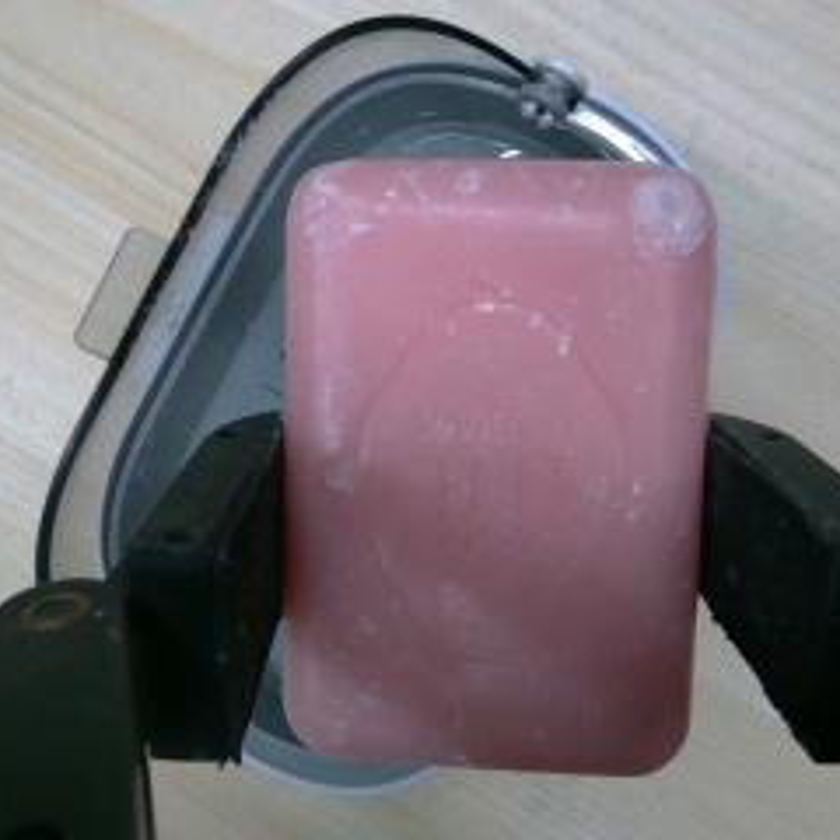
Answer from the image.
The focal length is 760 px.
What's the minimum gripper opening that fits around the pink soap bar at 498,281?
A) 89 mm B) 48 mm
B
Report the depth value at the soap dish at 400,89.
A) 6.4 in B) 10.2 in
A
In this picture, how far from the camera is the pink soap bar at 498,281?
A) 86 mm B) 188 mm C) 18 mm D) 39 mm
A
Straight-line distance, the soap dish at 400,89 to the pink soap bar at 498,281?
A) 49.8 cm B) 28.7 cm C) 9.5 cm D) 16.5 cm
C
